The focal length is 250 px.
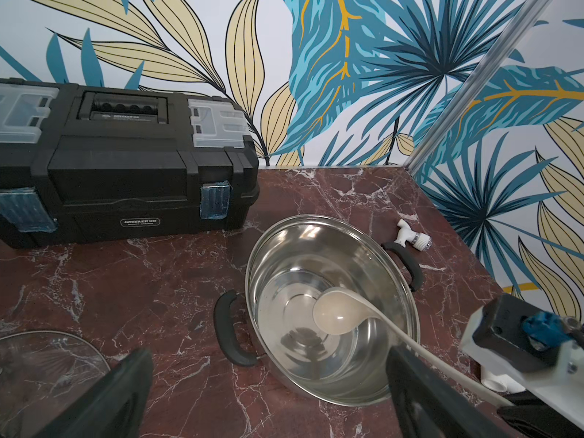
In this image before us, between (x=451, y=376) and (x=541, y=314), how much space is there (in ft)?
0.533

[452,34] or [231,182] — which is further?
[452,34]

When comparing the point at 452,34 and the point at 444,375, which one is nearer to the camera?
the point at 444,375

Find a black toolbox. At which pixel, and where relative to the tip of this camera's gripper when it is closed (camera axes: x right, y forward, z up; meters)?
(89,166), offset (-0.257, 0.201, 0.114)

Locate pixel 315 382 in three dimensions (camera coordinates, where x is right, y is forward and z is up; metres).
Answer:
(0.034, 0.386, -0.237)

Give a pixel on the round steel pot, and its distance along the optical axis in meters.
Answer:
[401,280], 0.414 meters

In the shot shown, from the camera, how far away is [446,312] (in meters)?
0.555

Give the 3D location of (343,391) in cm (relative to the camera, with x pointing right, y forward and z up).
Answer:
(6.4, 32.3, -20.7)

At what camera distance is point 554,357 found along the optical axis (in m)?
0.151

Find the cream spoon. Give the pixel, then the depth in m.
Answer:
[334,314], 0.382 m

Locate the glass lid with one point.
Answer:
(14, 364)

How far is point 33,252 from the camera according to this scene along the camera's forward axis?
1.190 ft

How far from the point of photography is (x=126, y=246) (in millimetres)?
418

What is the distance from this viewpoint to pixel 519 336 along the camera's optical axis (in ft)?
0.519

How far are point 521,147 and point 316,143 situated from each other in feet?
1.620

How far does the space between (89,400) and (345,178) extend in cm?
72.7

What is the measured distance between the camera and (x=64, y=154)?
0.943 ft

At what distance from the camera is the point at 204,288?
42.0 cm

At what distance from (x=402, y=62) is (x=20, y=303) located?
0.864 m

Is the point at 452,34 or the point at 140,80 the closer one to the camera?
the point at 140,80

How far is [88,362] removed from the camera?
0.310 meters
